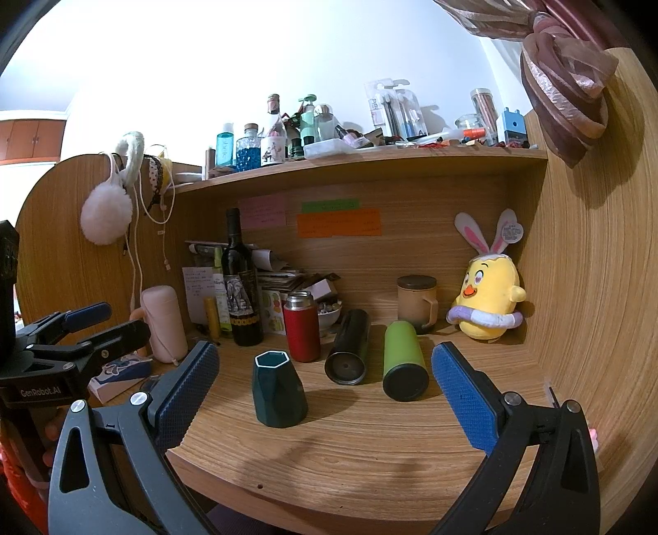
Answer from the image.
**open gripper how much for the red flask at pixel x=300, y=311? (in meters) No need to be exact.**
0.06 m

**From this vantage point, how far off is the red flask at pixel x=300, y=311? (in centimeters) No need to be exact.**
43 cm

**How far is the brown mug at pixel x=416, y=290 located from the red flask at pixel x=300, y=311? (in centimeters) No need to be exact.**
24 cm

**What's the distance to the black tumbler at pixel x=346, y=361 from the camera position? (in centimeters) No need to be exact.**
37 cm

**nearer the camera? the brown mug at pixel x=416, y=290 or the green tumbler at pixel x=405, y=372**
the green tumbler

